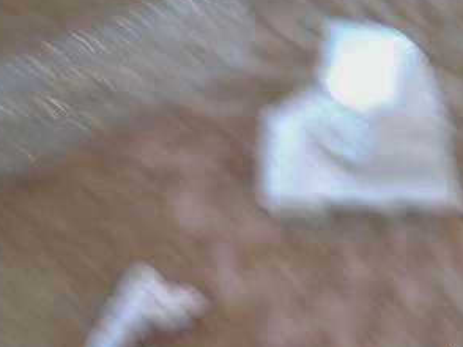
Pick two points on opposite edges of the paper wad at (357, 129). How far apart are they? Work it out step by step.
Real size ≈ 12.2 cm
Edges: (356, 22), (358, 208)
Size in pixels = √((358 - 356)² + (208 - 22)²) = 186 px
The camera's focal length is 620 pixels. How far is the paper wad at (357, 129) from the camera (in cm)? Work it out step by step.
Distance from the camera = focal length · real size / size in pixels = 620 · 12.2 / 186 = 40.7 cm
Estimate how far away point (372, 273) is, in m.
0.383
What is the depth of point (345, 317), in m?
0.369
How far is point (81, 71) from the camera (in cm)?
34.6
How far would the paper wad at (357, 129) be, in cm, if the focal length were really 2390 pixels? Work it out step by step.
Distance from the camera = focal length · real size / size in pixels = 2390 · 12.2 / 186 = 156.8 cm
